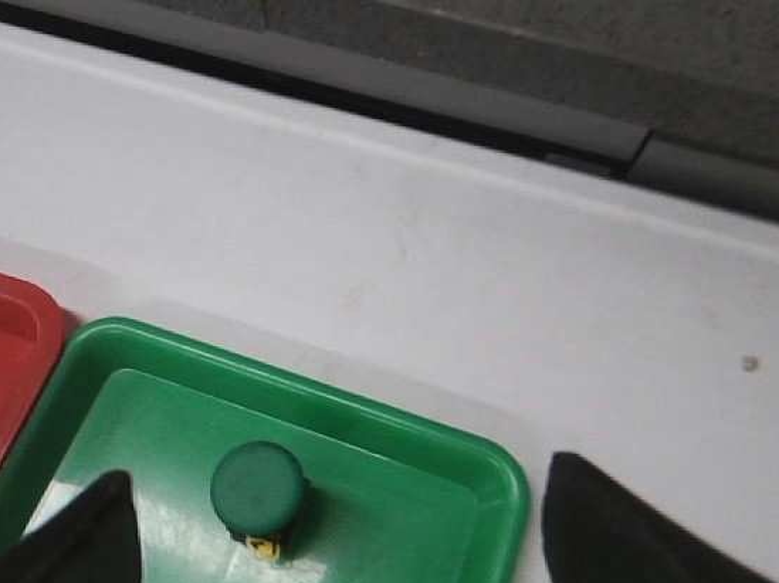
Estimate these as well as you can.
Question: Looking at this frame, how far are the fingertips from the green button at 257,481? Report lengths in inches. Return JSON.
Answer: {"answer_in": 6.8}

